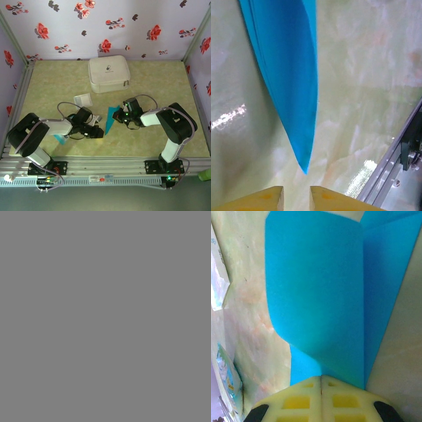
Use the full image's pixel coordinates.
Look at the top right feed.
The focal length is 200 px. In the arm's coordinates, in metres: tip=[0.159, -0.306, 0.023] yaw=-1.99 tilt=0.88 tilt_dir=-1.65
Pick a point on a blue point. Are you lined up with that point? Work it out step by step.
Blue point: pixel (289, 74)
Spot straight below the gripper: (276, 172)
Error right in the picture ≈ -0.002 m
Error up in the picture ≈ 0.051 m
Picture right, in the arm's axes = (cos(yaw), sin(yaw)) = (cos(-1.99), sin(-1.99)) = (-0.407, -0.913)
Picture up, in the arm's axes = (-sin(yaw), cos(yaw)) = (0.913, -0.407)
Move = error right * picture right + error up * picture up = -0.002 * (-0.407, -0.913) + 0.051 * (0.913, -0.407) = (0.047, -0.019) m
New position = tip + move = (0.159, -0.306) + (0.047, -0.019) = (0.206, -0.325) m
Length of the move = sqrt(0.047^2 + (-0.019)^2) = 0.051 m
Lined up (within 0.02 m)? 0.051 >= 0.02, so no
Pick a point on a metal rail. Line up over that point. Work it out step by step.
Metal rail: pixel (392, 151)
Spot straight below the gripper: (276, 172)
Error right in the picture ≈ 0.212 m
Error up in the picture ≈ -0.055 m (measured in the arm's xy plane; from this camera angle, the point appears above the landing spot)
Picture right, in the arm's axes = (cos(yaw), sin(yaw)) = (cos(-1.99), sin(-1.99)) = (-0.407, -0.913)
Picture up, in the arm's axes = (-sin(yaw), cos(yaw)) = (0.913, -0.407)
Move = error right * picture right + error up * picture up = 0.212 * (-0.407, -0.913) + (-0.055) * (0.913, -0.407) = (-0.136, -0.171) m
New position = tip + move = (0.159, -0.306) + (-0.136, -0.171) = (0.023, -0.477) m
Length of the move = sqrt((-0.136)^2 + (-0.171)^2) = 0.218 m
Lined up to begin with (within 0.02 m)? 0.218 >= 0.02, so no
